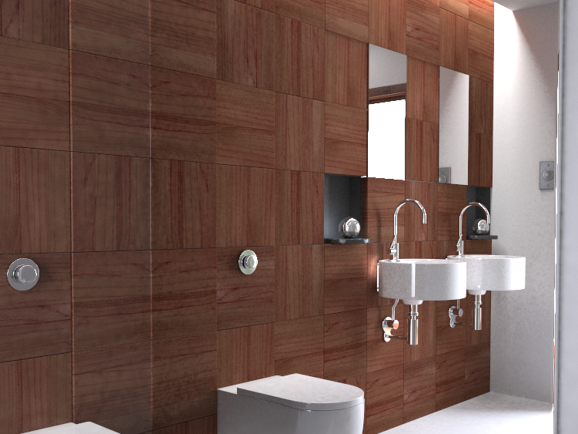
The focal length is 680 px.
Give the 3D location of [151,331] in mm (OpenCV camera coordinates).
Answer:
(-481, 401, 2384)

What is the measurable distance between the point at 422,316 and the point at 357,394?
295 mm

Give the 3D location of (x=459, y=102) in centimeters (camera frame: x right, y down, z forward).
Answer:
(39, -26, 155)

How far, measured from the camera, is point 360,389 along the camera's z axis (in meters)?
1.74

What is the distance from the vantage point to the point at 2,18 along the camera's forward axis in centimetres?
204

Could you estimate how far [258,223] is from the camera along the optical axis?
201 cm

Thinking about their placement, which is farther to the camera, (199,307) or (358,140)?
(199,307)

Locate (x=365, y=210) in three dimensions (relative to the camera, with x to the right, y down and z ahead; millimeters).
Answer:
(196, -15, 1735)

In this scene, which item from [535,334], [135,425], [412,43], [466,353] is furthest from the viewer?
[135,425]

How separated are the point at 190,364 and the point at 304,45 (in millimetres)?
1076

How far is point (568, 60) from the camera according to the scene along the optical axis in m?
1.40

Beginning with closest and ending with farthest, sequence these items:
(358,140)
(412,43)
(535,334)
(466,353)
(535,334) → (466,353) → (412,43) → (358,140)

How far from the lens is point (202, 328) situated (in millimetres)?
2192

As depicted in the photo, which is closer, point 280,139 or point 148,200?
point 280,139

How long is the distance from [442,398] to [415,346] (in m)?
0.14

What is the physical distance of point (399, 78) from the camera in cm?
167

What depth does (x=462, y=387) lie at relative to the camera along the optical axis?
1537 mm

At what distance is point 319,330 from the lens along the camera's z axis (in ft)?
6.04

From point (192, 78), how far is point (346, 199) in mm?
758

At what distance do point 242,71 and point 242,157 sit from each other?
26cm

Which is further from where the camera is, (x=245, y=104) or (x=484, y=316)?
(x=245, y=104)

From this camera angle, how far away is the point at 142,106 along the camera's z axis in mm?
2370

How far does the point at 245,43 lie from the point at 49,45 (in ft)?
2.00
